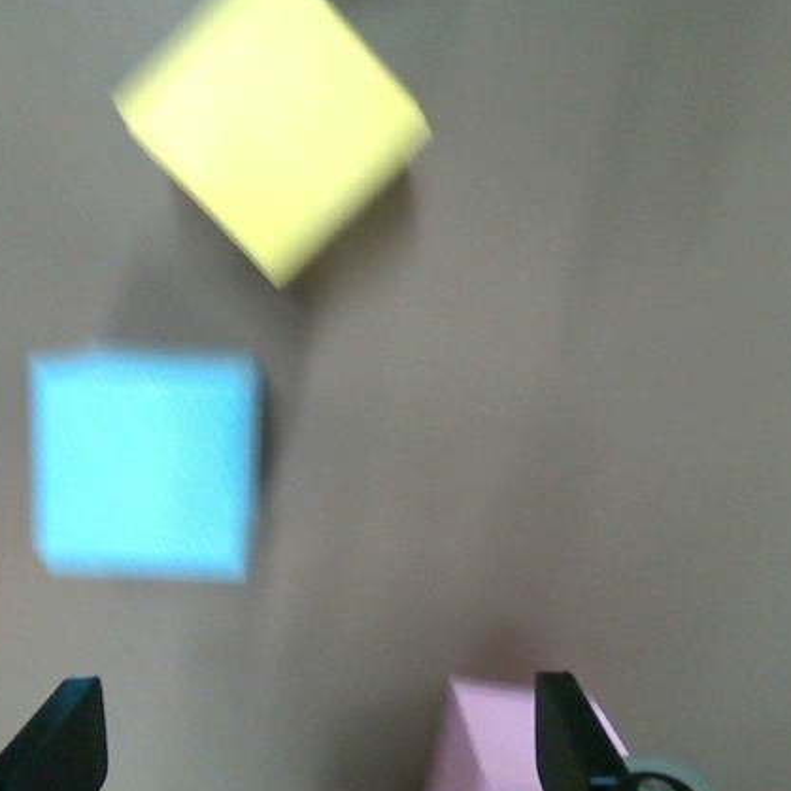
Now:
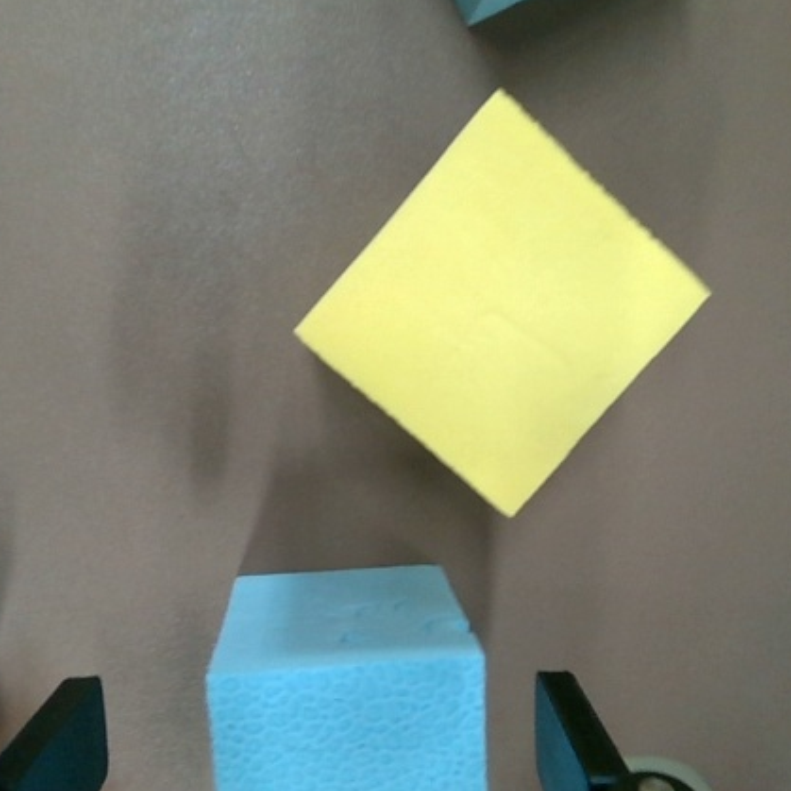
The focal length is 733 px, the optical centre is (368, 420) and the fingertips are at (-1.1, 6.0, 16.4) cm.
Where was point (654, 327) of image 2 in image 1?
[380, 140]
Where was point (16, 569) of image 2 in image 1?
out of view
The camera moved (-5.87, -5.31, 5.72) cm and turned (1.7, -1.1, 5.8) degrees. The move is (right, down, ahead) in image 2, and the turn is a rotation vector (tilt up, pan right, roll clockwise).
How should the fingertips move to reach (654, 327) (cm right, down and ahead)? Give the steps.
In image 1: (380, 140)
Lens distortion: small
Without the rotation = (380, 140) rotated by (-1.7, 1.1, -5.8) degrees = (367, 164)
Parallax in x = 367 - 654 = -287 px
Pixels from centre = 367 - 368 = -1 px
Depth = (focal length · move right - pixels from centre · move ahead) / parallax = (733 · (-5.87) - (-1) · 5.72) / (-287) = (-4302.71 - (-5.72)) / (-287) = -4296.99 / (-287) = 15.0 cm
Right of the camera = (x - centre x) · depth / focal length = (654 - 368) · 15.0 / 733 = 5.9 cm
Down from the camera = (y - centre y) · depth / focal length = (327 - 420) · 15.0 / 733 = -1.9 cm
From the fingertips = (right, down, depth) - fingertips = (5.9, -1.9, 15.0) - (-1.1, 6.0, 16.4) = (7.0, -7.9, -1.4) cm
Between the fingers? no
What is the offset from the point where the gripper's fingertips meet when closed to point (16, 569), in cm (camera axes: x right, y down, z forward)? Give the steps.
In image 1: out of view, so can't triangulate
Depth ≈ 20.8 cm
Right of the camera = (x - centre x) · depth / focal length = (16 - 368) · 20.8 / 733 = -10.0 cm
Down from the camera = (y - centre y) · depth / focal length = (569 - 420) · 20.8 / 733 = 4.2 cm
From the fingertips = (right, down, depth) - fingertips = (-10.0, 4.2, 20.8) - (-1.1, 6.0, 16.4) = (-8.9, -1.8, 4.4) cm
Between the fingers? no
